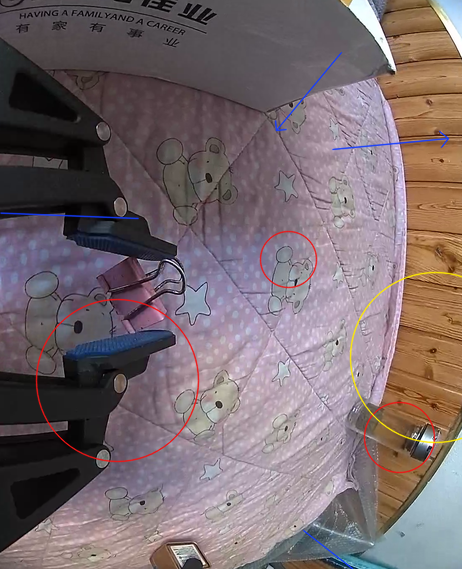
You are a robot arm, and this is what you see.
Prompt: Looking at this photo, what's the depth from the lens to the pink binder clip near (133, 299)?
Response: That's 4.5 inches.

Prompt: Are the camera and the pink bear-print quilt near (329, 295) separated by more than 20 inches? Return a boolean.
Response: False

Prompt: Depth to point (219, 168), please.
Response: Looks like 6.8 inches.

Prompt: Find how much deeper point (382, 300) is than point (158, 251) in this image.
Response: That's about 11.5 inches.

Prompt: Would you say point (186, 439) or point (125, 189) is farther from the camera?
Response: That's point (186, 439).

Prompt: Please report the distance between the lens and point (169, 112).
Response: Depth: 5.6 inches.

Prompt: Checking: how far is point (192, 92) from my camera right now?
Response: Around 5.8 inches.

